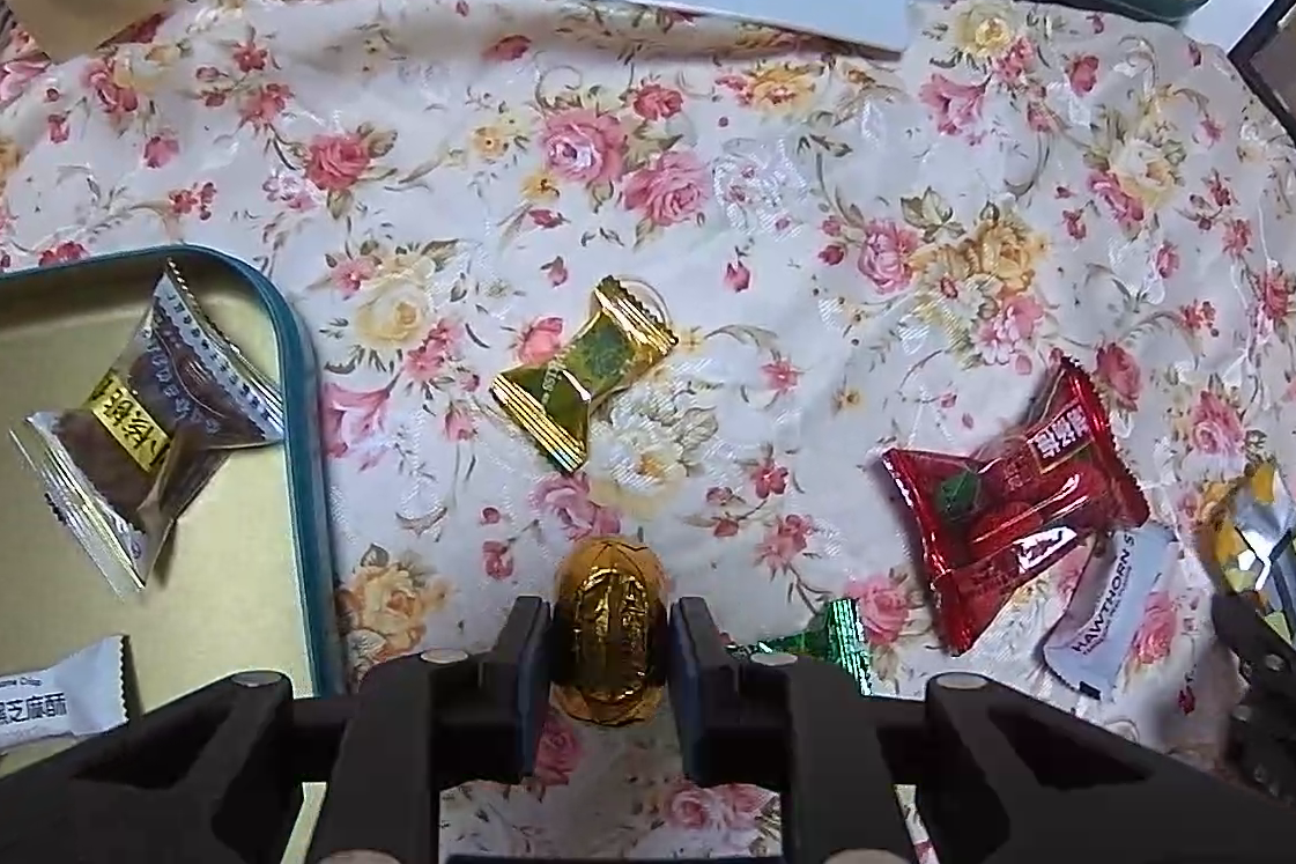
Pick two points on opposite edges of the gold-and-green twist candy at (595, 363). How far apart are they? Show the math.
Physical span ≈ 5.4 cm
Opposite edges: (525, 435), (655, 304)
Span in the image = √((655 - 525)² + (435 - 304)²) = 185 px
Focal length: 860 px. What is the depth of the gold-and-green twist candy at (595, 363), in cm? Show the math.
Depth = focal length · physical span / span in the image = 860 · 5.4 / 185 = 25.1 cm
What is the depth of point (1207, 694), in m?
0.253
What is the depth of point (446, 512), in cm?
25.2
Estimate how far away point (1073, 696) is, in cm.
25.0
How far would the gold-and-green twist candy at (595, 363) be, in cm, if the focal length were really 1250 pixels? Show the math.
Depth = focal length · physical span / span in the image = 1250 · 5.4 / 185 = 36.5 cm
